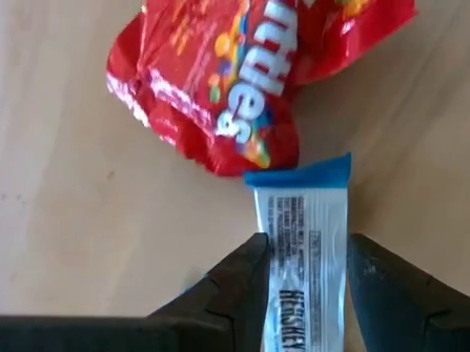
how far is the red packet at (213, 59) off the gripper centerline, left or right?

Left: 2.9 centimeters

